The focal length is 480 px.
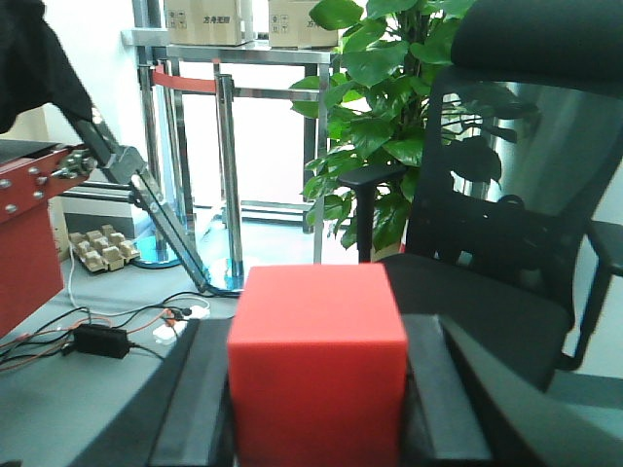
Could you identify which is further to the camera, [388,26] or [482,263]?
[388,26]

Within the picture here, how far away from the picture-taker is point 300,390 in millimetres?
82

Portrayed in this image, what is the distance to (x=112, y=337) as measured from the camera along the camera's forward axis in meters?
1.58

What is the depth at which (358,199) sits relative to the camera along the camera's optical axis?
1180 millimetres

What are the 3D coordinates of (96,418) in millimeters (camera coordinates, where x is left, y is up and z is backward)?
(600, -568, -1341)

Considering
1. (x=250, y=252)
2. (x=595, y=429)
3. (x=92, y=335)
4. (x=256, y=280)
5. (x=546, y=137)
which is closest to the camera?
(x=595, y=429)

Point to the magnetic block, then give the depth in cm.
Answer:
(316, 365), 8.0 cm

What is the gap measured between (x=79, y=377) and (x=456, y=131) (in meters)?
1.35

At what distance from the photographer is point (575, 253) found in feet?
3.68

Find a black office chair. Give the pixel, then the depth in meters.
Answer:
[506,244], 1.231 meters

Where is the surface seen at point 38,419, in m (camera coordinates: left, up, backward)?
(0.763, -0.570, -1.338)

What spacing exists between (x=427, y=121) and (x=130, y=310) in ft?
4.28

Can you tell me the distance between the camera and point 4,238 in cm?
98.4

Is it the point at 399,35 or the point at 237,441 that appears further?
the point at 399,35

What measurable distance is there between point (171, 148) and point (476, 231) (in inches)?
54.20

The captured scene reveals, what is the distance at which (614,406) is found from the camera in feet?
4.57

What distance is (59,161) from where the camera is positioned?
1.11 metres

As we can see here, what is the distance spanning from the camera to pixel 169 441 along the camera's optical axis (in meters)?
0.07

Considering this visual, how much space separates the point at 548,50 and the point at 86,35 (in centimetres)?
176.2
